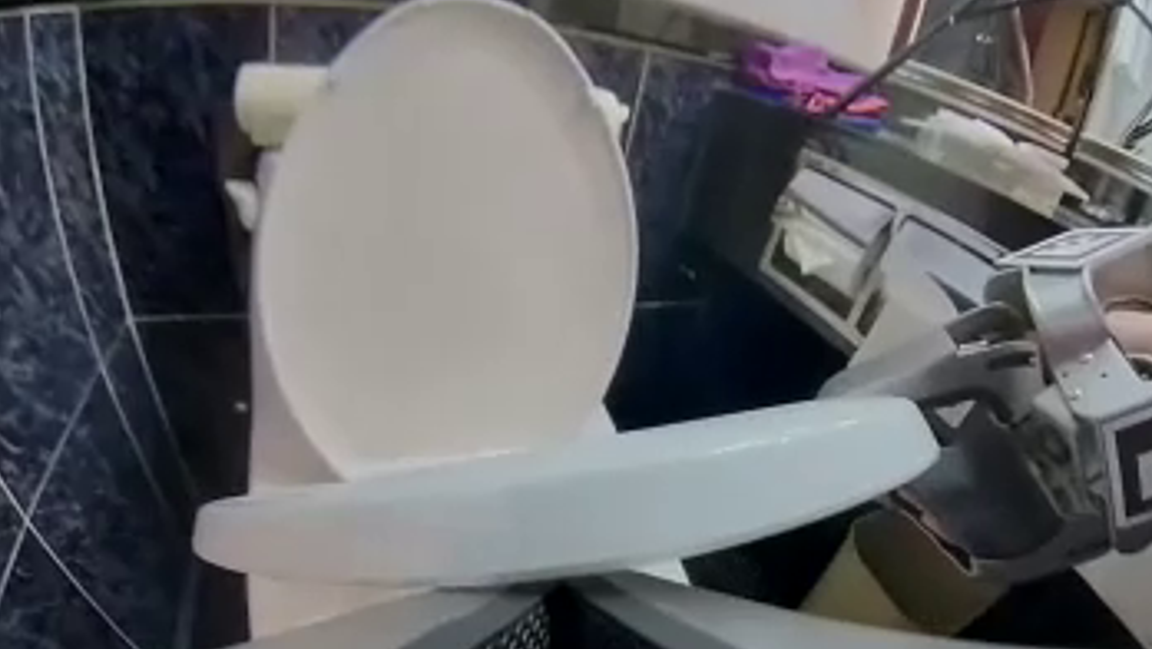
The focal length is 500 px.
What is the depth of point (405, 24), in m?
0.361
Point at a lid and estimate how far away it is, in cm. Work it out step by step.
Position in the image: (448, 226)
Endpoints: (259, 257), (631, 197)
Size in the image = √((631 − 259)² + (257 − 197)²) = 377 px
Actual size ≈ 34.0 cm
Depth = focal length × actual size ÷ size in the image = 500 × 34.0 ÷ 377 = 45.1 cm
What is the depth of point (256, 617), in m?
0.349
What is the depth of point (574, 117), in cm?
43.6
